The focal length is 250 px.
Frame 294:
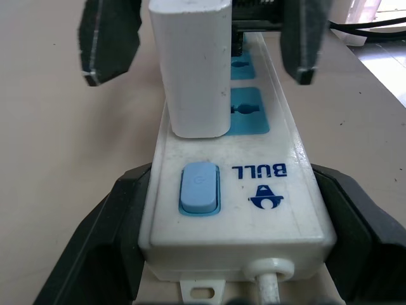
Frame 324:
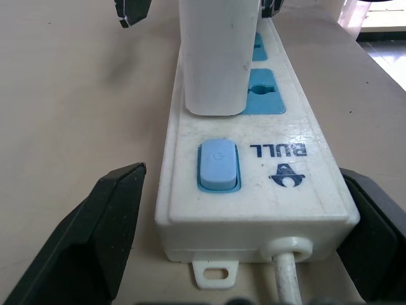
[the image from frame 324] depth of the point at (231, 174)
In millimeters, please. 74 millimetres
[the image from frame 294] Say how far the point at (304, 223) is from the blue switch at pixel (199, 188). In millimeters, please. 33 millimetres
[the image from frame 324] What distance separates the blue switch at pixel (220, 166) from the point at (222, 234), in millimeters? 20 millimetres
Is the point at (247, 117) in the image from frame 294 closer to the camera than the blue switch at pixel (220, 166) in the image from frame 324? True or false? false
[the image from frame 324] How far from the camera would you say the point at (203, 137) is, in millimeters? 90 millimetres
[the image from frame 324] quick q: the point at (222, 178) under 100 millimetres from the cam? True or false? true
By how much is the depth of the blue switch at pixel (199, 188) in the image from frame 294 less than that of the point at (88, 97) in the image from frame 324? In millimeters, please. 84 millimetres
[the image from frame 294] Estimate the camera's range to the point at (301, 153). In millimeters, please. 92 millimetres
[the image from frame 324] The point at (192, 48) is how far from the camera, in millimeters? 79 millimetres
